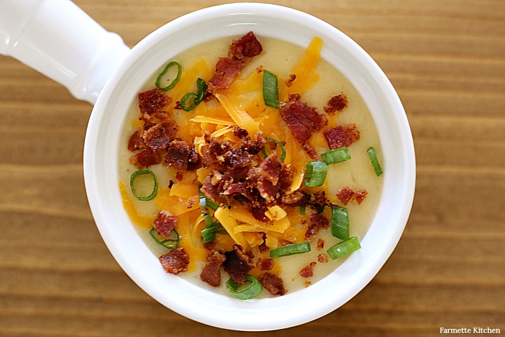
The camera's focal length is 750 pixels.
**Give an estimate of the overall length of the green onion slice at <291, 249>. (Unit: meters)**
0.015 m

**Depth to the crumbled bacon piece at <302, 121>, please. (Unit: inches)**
10.8 in

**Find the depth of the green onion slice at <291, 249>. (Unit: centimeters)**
27.7 cm

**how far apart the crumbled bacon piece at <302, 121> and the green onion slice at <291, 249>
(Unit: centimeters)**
4.7 cm

